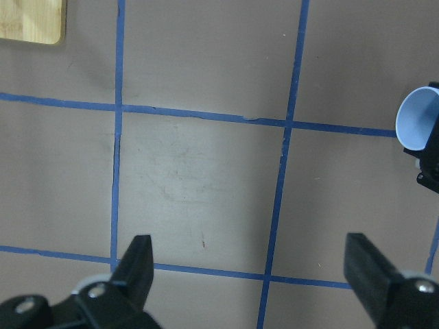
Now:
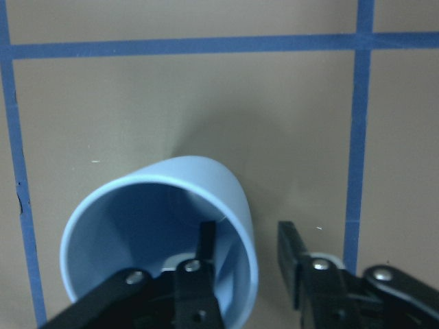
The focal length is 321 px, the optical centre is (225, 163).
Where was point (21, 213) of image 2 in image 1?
[118, 14]
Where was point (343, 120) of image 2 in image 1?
out of view
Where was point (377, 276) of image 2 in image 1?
on the gripper
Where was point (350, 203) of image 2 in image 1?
[301, 22]
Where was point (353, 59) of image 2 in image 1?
out of view
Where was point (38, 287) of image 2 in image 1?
[121, 63]
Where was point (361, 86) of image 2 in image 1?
out of view
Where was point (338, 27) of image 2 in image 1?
out of view
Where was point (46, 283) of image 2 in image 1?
[126, 61]
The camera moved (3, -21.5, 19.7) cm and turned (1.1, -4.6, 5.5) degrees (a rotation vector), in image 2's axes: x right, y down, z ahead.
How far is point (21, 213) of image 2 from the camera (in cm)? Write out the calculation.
Same point in image 1: (118, 14)
Lens distortion: small
Corrected for the turn = (118, 14) rotated by (-1.1, 4.6, -5.5) degrees = (134, 34)
Parallax in y = 34 - 213 = -179 px
Pixels from centre = 34 - 163 = -129 px
Depth = (focal length * move down - pixels from centre * move ahead) / parallax = (321 * (-21.5) - (-129) * 19.7) / (-179) = (-6901.5 - (-2541.3)) / (-179) = -4360.2 / (-179) = 24.4 cm
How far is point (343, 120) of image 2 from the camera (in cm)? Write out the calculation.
Same point in image 1: out of view, so can't triangulate
Depth ~ 20.8 cm
